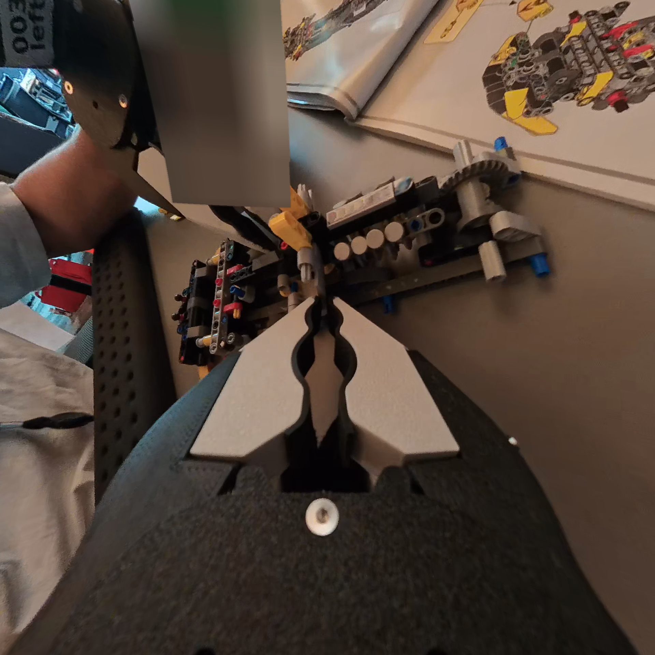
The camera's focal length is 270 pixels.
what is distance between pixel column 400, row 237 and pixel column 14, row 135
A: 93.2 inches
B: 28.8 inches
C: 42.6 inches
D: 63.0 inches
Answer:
D: 63.0 inches
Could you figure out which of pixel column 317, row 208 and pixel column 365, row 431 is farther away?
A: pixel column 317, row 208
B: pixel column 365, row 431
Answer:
A: pixel column 317, row 208
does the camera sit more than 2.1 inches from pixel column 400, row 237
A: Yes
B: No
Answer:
A: Yes
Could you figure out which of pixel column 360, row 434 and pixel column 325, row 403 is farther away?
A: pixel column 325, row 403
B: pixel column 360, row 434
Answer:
A: pixel column 325, row 403
